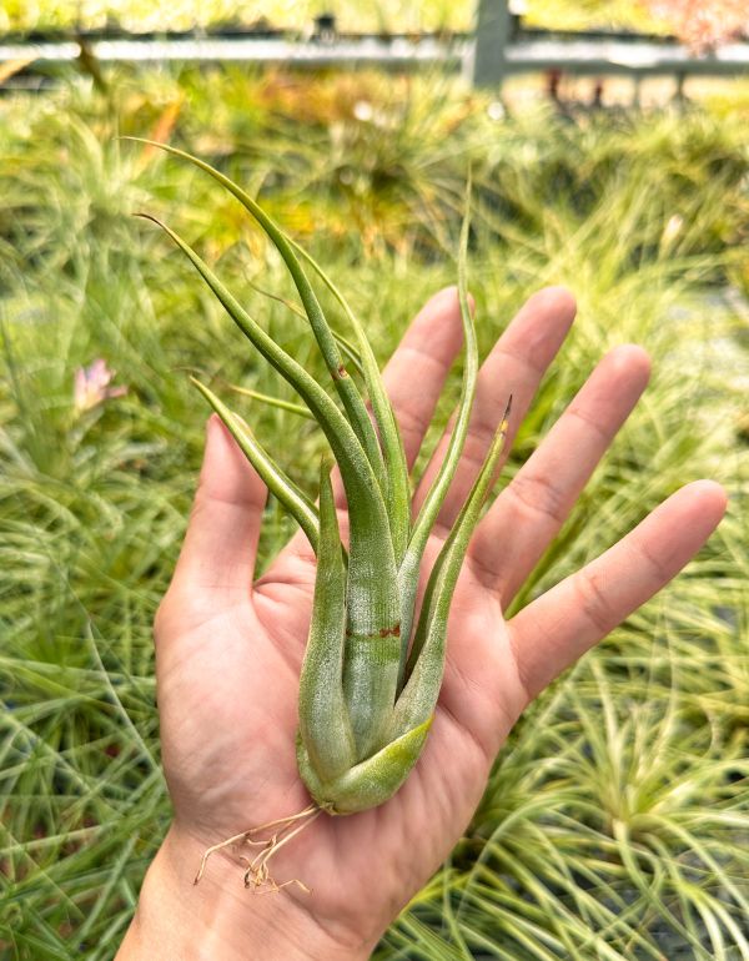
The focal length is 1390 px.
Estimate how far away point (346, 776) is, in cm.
36.3
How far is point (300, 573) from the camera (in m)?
0.430
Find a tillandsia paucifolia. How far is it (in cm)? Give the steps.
Pixel: (380, 551)
Endpoints: (255, 201), (375, 805)
Apparent size = sqrt((375 - 255)^2 + (805 - 201)^2) = 616 px
Physical size: about 16.3 cm
Depth = focal length * physical size / apparent size = 1390 * 16.3 / 616 = 36.8 cm
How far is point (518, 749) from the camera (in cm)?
46.4
